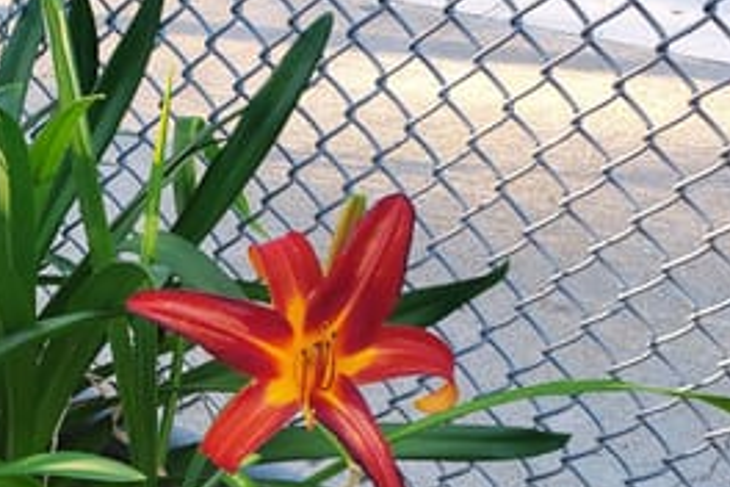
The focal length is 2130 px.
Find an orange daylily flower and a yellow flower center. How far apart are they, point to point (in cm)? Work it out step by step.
Orange daylily flower: at (313, 344), depth ≈ 76.1 cm
Yellow flower center: at (316, 372), depth ≈ 76.0 cm
Gap in the image plane ≈ 1.0 cm
Depth gap = 76.1 - 76.0 = 0.1 cm
Total distance = sqrt(gap in the image plane^2 + depth gap^2) = sqrt(1.0^2 + 0.1^2) = 1.0 cm
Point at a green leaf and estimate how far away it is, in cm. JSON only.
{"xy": [623, 388], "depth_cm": 85.1}
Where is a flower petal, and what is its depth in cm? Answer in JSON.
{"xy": [366, 275], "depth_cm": 75.2}
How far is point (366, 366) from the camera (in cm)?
76.0
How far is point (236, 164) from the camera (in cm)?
97.2
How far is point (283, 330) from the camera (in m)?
0.76
